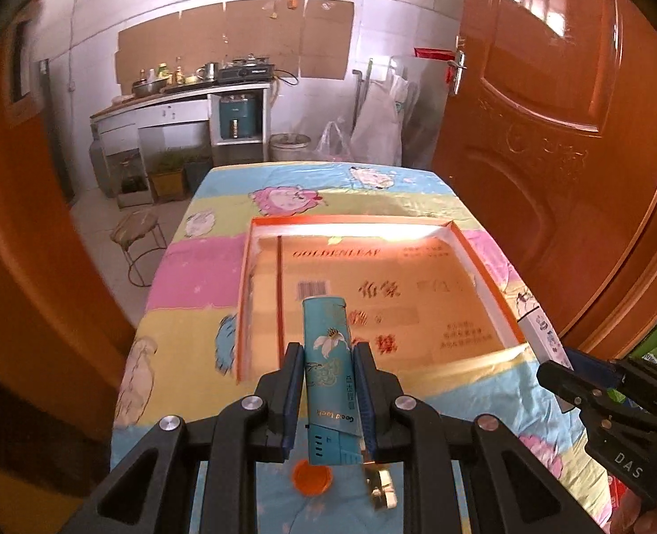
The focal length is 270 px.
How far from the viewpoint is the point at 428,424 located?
0.066 m

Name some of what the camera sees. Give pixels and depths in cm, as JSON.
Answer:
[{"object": "orange-rimmed shallow box", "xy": [243, 306], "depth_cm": 25.6}, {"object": "teal lighter", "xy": [327, 369], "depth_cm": 11.2}]

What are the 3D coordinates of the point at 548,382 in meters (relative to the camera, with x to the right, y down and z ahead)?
(0.141, 0.071, 0.120)

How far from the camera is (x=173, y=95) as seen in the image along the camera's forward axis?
3.682ft

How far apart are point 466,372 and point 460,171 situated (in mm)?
832

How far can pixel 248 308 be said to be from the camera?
0.272 meters

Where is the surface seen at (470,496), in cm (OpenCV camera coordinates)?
(4.0, 6.4, 4.9)

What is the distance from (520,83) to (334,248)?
72.5cm

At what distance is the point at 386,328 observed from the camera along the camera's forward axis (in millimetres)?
276

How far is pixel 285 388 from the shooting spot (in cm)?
8.7

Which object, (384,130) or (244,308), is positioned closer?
(244,308)

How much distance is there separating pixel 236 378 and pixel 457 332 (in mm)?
234

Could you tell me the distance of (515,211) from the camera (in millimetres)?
623

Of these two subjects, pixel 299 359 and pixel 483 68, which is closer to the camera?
pixel 299 359

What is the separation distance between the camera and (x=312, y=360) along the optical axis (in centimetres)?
11.5

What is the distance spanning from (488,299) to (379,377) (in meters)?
0.285

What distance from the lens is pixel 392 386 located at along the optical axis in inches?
3.44

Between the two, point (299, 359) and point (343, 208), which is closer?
point (299, 359)
